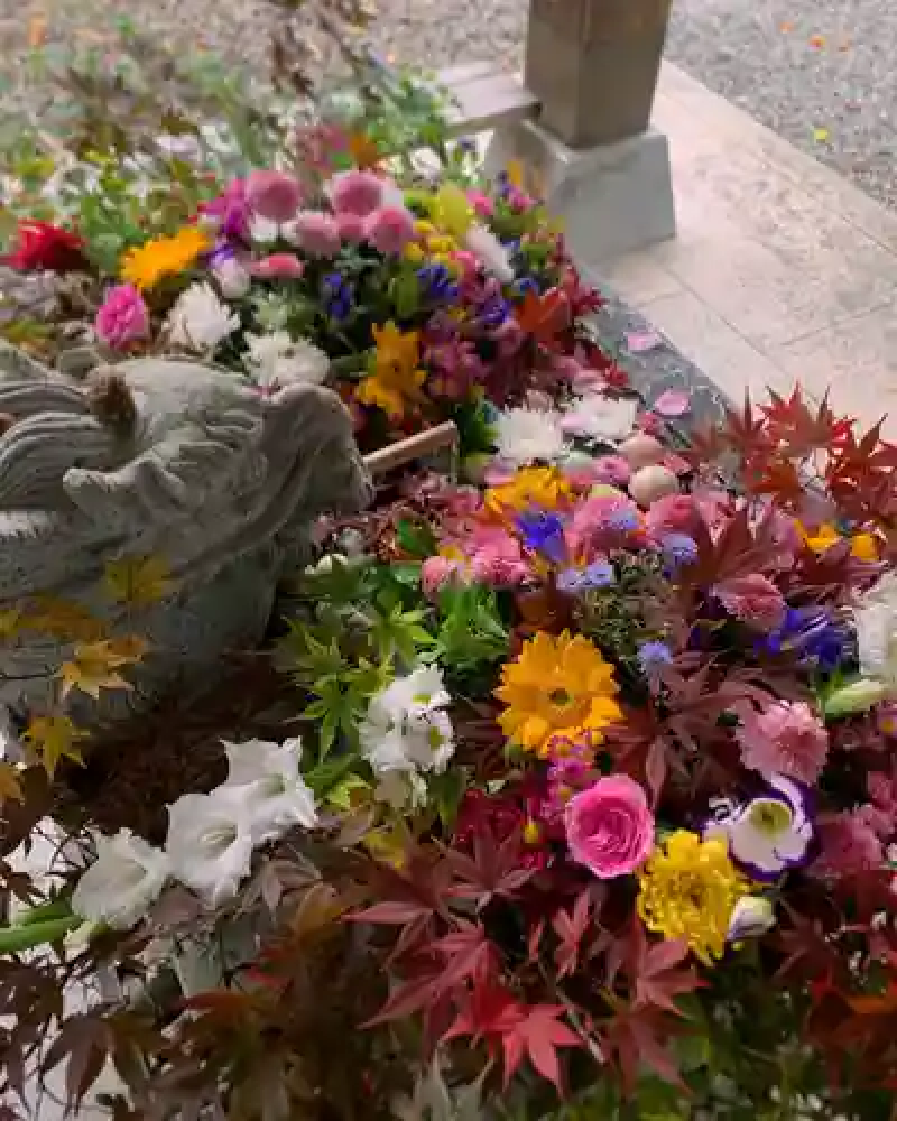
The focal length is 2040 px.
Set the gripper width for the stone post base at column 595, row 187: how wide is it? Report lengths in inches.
roughly 11.1 in
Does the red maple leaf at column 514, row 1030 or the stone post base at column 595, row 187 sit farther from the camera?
I think the stone post base.
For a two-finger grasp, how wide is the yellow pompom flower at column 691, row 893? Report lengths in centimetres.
That'd be about 7.2 cm.
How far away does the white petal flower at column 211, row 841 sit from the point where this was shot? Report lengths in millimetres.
The depth is 1408 mm.
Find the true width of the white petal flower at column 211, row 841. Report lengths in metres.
About 0.081 m across.
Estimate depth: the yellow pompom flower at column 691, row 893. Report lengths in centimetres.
Estimated at 135.2 cm.
